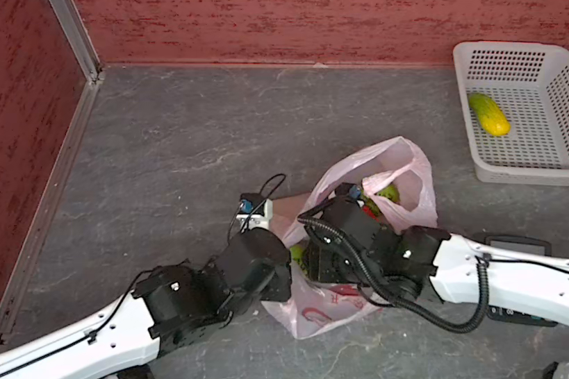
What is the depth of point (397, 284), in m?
0.585
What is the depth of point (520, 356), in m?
0.826
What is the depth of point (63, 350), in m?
0.474
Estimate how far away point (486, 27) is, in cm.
118.4
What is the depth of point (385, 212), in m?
0.781
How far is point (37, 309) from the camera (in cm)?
86.5
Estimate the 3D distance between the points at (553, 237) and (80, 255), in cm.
88.9
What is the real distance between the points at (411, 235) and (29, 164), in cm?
80.2
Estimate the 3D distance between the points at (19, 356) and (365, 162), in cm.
51.0
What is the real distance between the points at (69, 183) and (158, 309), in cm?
60.5
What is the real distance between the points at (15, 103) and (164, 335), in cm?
65.3
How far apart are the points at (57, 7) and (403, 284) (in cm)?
95.1
